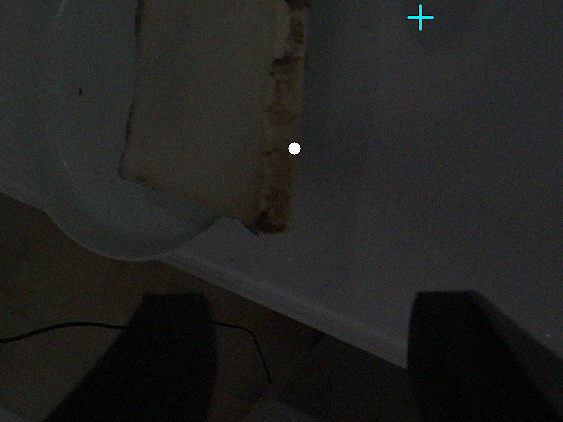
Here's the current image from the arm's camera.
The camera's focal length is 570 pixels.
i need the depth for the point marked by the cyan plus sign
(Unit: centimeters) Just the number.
21.6
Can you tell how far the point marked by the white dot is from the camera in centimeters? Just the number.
20.1
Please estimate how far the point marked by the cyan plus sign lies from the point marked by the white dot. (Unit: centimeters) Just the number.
7.4
